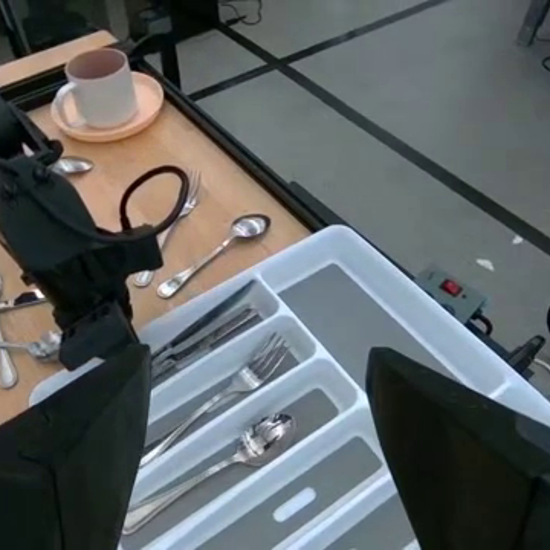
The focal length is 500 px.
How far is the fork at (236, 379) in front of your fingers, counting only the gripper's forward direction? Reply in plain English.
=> Estimated 33 cm.
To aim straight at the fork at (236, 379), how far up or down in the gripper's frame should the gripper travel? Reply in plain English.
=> Roughly 22 cm down.
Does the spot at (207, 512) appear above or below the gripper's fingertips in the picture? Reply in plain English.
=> In the picture, the spot at (207, 512) is below the gripper's fingertips.
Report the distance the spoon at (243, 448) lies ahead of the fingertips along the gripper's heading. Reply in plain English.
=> Roughly 27 cm ahead of the tips.
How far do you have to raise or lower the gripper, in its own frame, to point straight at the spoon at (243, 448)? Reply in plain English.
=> 25 cm down.
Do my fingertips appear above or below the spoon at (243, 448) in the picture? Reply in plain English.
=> The fingertips appear above the spoon at (243, 448) in the picture.
